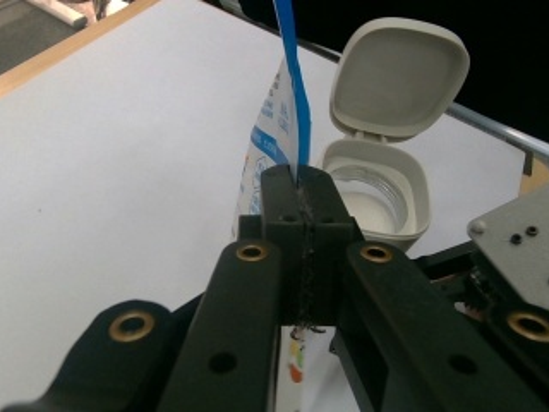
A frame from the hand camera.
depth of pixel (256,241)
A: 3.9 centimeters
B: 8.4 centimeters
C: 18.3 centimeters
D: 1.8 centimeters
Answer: B: 8.4 centimeters
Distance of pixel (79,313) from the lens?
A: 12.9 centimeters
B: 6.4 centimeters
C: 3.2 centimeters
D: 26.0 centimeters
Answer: D: 26.0 centimeters
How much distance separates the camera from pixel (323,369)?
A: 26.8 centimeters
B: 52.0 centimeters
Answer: A: 26.8 centimeters
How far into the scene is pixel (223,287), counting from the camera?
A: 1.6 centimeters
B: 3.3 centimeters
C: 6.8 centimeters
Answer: C: 6.8 centimeters
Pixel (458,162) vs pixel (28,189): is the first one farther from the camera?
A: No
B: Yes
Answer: B: Yes
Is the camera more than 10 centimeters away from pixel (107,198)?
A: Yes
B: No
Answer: A: Yes
